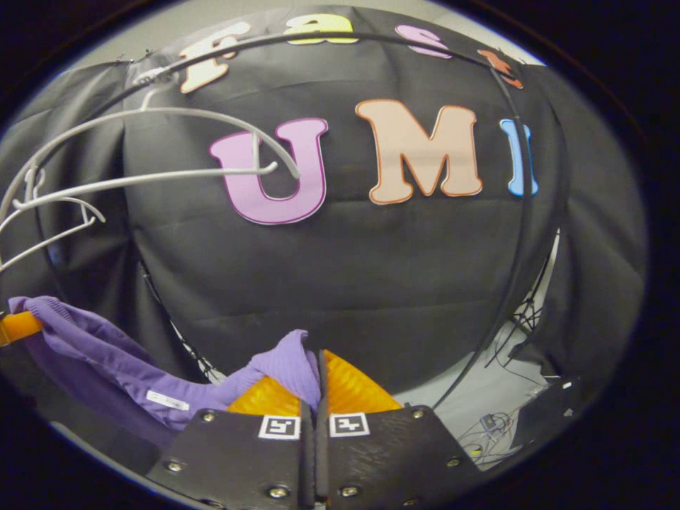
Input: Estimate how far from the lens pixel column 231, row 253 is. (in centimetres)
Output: 55.6 centimetres
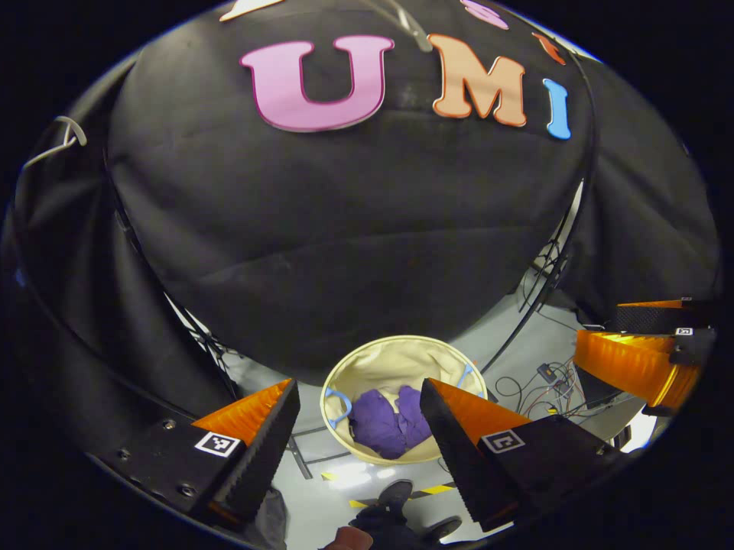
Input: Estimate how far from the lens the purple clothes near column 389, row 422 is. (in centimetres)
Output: 63.5 centimetres
